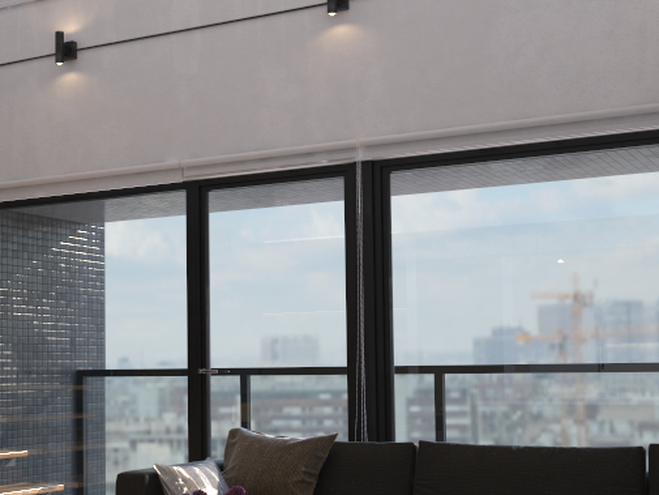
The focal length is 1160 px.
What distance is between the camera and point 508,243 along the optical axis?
5.57 meters

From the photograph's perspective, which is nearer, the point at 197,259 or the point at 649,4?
the point at 649,4

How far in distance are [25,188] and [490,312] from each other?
288cm

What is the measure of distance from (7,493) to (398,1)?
10.7ft

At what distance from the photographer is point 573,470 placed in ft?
15.6

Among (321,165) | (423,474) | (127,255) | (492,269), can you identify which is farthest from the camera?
(127,255)

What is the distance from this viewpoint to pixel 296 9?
6059 mm

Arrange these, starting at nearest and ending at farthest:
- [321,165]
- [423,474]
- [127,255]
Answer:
1. [423,474]
2. [321,165]
3. [127,255]

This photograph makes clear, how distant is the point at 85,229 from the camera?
6612 millimetres

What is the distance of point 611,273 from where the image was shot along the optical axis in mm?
5360

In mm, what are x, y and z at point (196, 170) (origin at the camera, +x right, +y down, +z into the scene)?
(-719, -415, 6230)

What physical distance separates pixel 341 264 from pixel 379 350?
0.49 m

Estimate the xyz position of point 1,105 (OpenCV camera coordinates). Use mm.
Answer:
(-1972, -860, 6874)

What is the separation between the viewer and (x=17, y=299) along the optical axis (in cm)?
678

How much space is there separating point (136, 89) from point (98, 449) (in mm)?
2045

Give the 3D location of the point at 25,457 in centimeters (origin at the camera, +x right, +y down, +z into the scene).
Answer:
(-179, 124, 666)

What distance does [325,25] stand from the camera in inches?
236

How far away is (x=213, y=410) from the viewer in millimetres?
6165

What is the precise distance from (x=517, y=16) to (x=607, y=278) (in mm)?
1291

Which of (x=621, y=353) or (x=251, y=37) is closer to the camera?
(x=621, y=353)

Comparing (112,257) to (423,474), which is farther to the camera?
(112,257)

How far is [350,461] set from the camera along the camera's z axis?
5188mm

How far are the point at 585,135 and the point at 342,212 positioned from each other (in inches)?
49.7
